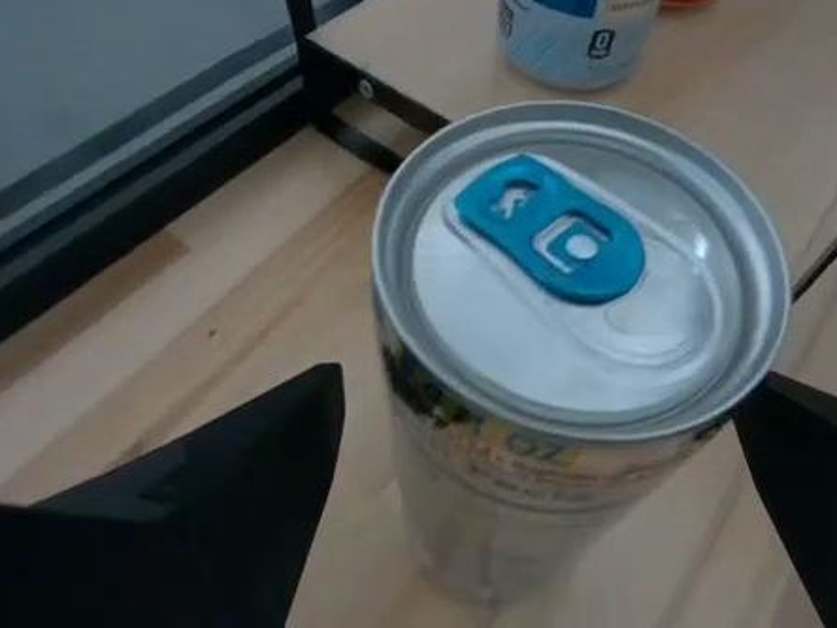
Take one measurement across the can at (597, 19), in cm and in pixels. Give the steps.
Actual size ≈ 5.4 cm
Endpoints: (498, 19), (653, 19)
Size in pixels = 653 - 498 = 155 px
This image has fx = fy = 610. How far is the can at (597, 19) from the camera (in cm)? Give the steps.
Distance = focal length × actual size / size in pixels = 610 × 5.4 / 155 = 21.3 cm
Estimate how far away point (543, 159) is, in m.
0.085
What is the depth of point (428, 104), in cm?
21.9
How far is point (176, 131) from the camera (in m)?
0.236
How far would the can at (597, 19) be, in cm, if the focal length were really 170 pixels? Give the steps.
Distance = focal length × actual size / size in pixels = 170 × 5.4 / 155 = 5.9 cm
